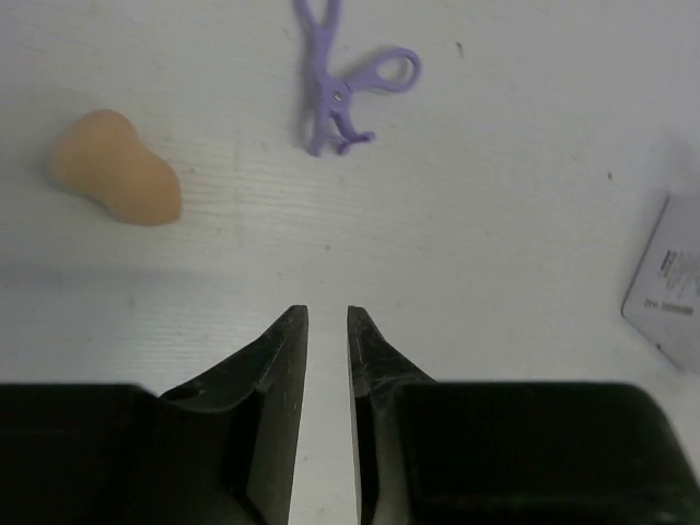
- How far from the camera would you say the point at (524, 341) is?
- Relative to the camera, the point at (524, 341) sits at a depth of 14.1 inches.
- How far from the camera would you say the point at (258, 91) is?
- Relative to the camera, the point at (258, 91) sits at a depth of 8.7 inches.
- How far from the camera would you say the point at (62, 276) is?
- Relative to the camera, the point at (62, 276) sits at a depth of 7.6 inches.
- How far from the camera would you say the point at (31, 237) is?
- Relative to the camera, the point at (31, 237) sits at a depth of 7.3 inches.
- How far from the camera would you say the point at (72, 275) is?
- Relative to the camera, the point at (72, 275) sits at a depth of 7.7 inches.
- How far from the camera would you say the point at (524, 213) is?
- Relative to the camera, the point at (524, 213) sits at a depth of 13.1 inches.
